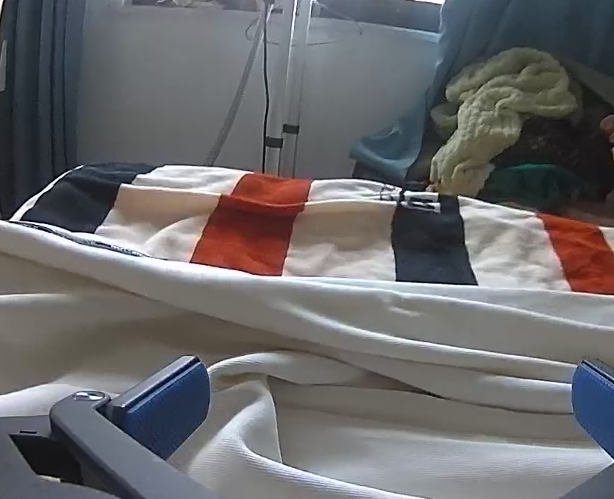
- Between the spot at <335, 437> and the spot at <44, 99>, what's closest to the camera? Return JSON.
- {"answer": "spot at <335, 437>"}
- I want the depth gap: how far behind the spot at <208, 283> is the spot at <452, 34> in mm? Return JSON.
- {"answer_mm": 1192}
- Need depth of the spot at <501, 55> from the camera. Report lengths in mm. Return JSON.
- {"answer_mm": 1506}
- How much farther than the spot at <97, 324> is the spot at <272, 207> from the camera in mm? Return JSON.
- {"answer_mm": 282}
